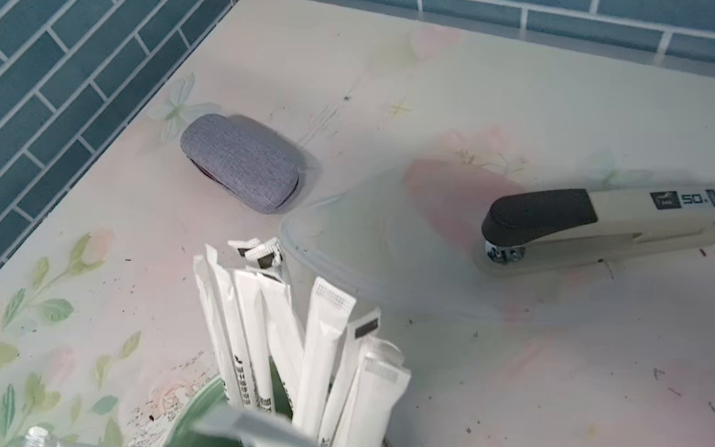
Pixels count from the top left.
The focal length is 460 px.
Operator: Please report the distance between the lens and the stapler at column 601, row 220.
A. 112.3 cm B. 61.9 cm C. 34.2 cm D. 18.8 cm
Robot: C
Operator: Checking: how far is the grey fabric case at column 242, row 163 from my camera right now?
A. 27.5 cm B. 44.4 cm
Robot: B
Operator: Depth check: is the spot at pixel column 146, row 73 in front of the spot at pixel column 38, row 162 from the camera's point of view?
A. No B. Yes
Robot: A
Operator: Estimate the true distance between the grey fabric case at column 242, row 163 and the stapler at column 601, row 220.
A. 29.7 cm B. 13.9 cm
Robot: A
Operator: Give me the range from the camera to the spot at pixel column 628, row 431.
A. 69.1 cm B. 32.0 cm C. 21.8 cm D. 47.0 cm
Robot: B
